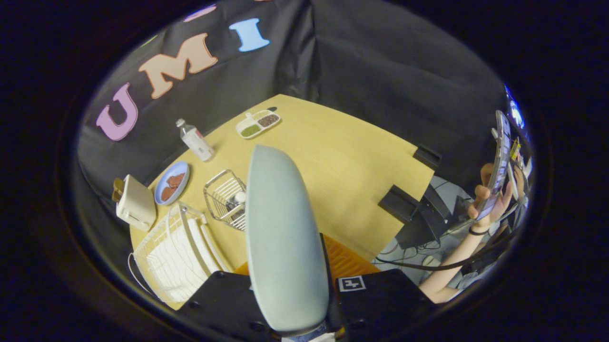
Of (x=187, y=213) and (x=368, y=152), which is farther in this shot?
(x=368, y=152)

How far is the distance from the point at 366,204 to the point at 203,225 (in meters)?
0.384

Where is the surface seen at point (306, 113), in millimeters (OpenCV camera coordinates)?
(-6, -288, 566)

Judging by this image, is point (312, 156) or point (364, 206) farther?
point (312, 156)

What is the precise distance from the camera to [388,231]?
25.9 centimetres

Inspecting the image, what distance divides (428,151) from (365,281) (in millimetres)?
442

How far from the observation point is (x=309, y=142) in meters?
0.458

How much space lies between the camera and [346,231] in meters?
0.277

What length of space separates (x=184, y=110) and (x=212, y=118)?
0.630 ft

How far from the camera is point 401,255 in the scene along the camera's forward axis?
0.653m

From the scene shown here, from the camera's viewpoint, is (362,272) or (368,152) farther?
(368,152)

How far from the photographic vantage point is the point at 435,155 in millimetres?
328

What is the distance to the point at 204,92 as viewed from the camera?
555mm

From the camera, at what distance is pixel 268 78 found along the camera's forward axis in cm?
71.4

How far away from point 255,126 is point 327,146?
0.303 meters

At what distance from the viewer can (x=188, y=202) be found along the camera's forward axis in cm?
38.1

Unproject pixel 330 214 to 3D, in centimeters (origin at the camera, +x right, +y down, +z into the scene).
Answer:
(4.6, 8.7, 30.5)

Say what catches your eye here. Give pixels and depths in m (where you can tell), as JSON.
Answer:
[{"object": "small bottle", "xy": [195, 139], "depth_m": 0.404}, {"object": "white dish rack", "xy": [173, 251]}, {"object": "white toaster", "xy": [135, 202]}, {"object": "pale grey-blue plate", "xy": [280, 237]}, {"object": "divided white tray", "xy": [258, 123], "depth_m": 0.555}, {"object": "wire basket", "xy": [226, 197]}]
